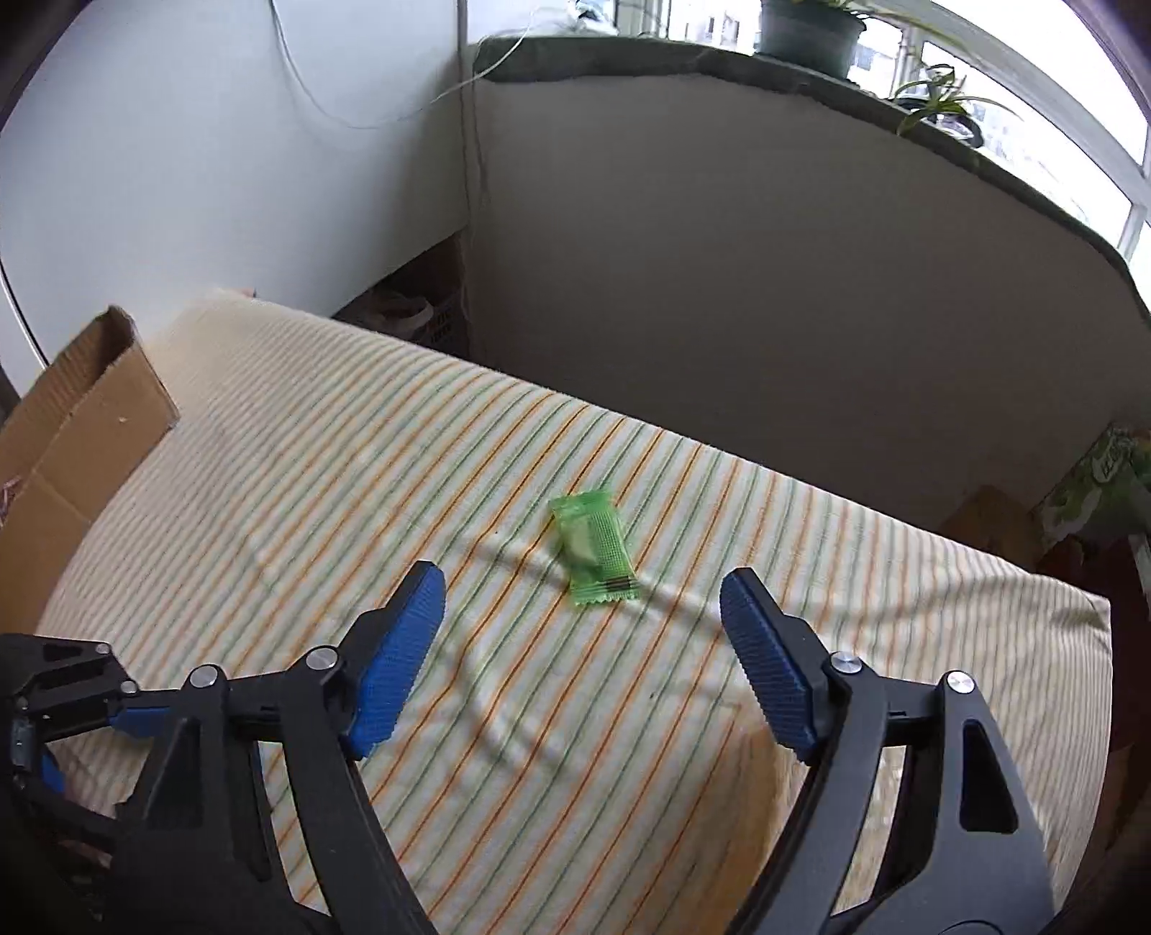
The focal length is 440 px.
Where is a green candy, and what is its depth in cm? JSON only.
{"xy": [593, 550], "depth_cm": 16.1}
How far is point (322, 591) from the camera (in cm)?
14.4
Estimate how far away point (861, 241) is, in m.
0.391
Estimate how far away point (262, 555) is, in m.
0.150
